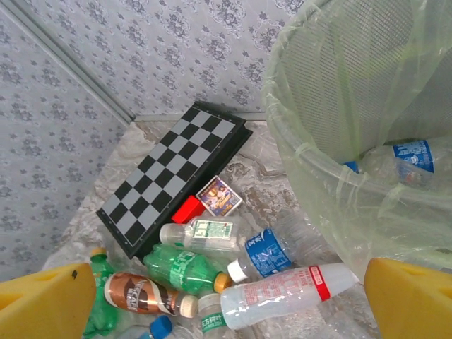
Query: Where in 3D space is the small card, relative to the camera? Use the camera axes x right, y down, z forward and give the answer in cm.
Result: (-1.5, 5.4, 53.0)
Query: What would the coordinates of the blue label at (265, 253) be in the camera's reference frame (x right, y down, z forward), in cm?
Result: (5.5, 11.9, 38.9)
